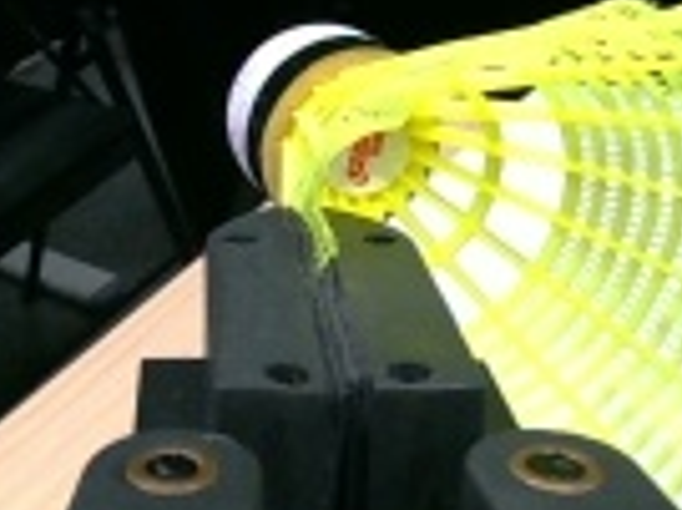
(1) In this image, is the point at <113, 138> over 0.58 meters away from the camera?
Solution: Yes
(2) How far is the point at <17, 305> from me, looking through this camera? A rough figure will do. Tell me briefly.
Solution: Somewhere near 1.7 meters.
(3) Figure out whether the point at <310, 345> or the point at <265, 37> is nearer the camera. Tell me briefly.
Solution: The point at <310, 345>, I think.
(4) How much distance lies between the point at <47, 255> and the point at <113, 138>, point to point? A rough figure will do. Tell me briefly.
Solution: Roughly 0.6 meters.
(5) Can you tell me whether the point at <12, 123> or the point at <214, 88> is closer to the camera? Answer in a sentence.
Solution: That's the point at <12, 123>.
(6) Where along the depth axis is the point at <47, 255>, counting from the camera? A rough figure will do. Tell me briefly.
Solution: About 1.8 meters.
